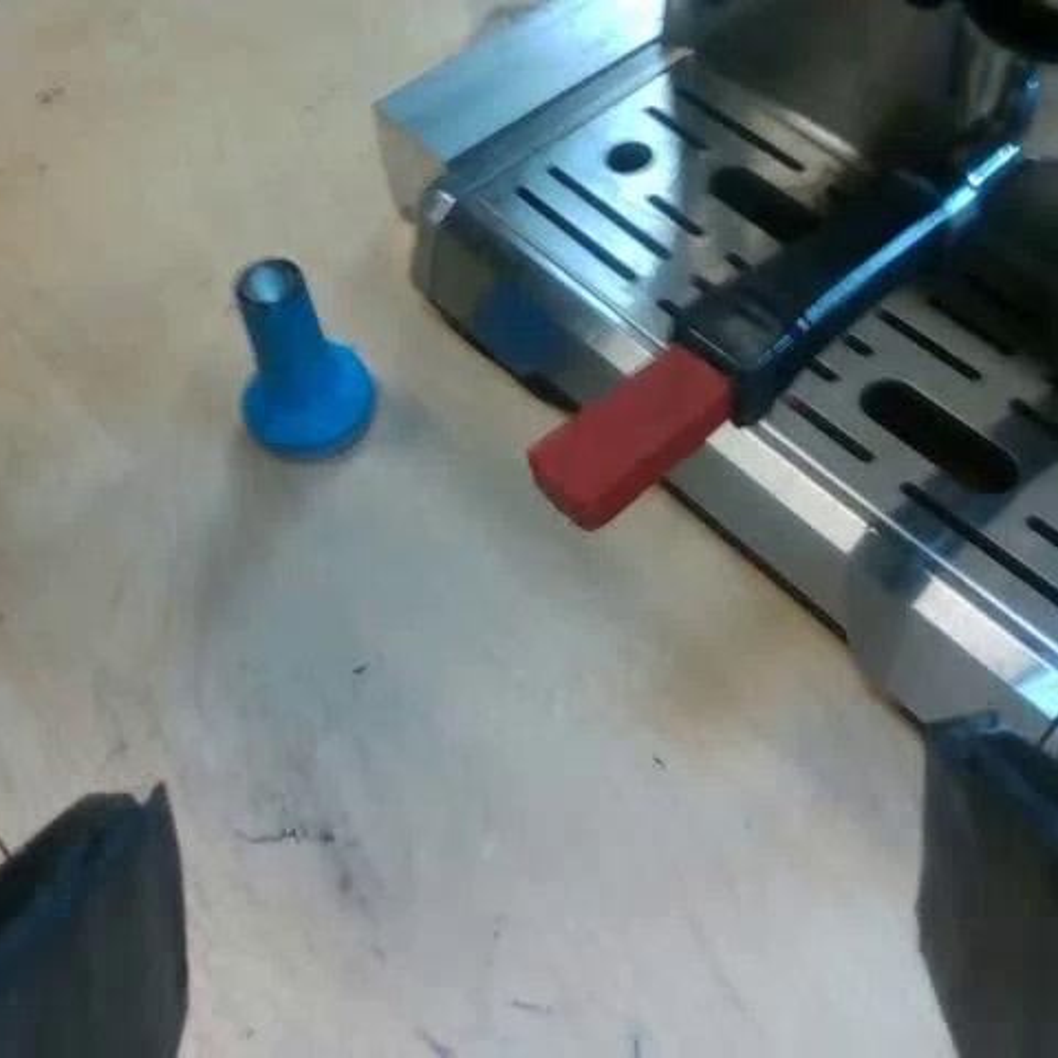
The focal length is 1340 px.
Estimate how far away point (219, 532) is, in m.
0.492
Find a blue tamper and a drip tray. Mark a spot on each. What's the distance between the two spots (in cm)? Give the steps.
Blue tamper: pixel (300, 378), depth: about 48.6 cm
Drip tray: pixel (552, 155), depth: about 50.6 cm
Difference across the image: about 12.5 cm
Depth difference = 50.6 - 48.6 = 2.0 cm
Straight-line distance = sqrt(difference across the image^2 + depth difference^2) = sqrt(12.5^2 + 2.0^2) = 12.7 cm
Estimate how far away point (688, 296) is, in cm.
45.7
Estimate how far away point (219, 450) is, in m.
0.515
